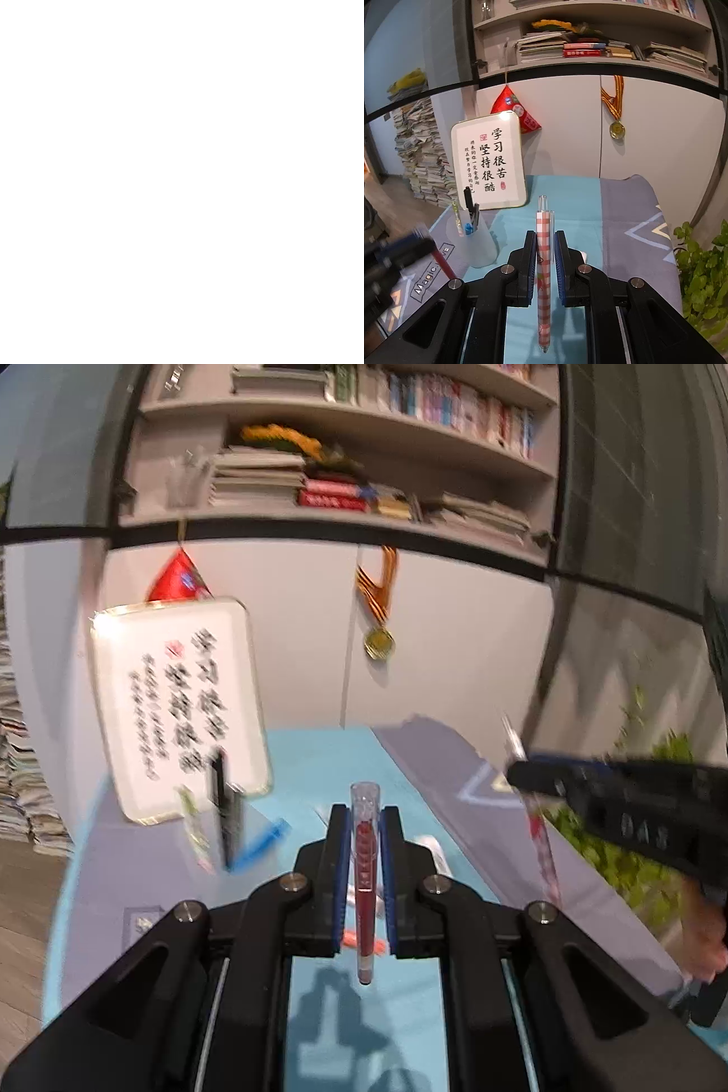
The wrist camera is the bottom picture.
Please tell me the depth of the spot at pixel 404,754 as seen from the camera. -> Approximately 53.0 cm.
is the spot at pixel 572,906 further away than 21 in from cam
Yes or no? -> No.
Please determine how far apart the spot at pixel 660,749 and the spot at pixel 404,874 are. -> That's roughly 77.9 cm.
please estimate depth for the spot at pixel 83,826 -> 29.1 cm or so.
